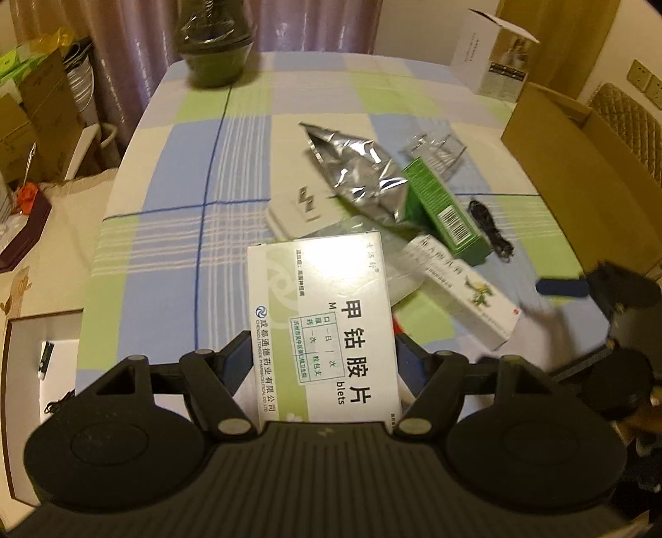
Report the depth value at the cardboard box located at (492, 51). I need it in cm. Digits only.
45.6
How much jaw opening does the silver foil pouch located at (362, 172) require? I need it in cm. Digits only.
6.9
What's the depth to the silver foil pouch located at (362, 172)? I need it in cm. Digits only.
30.8
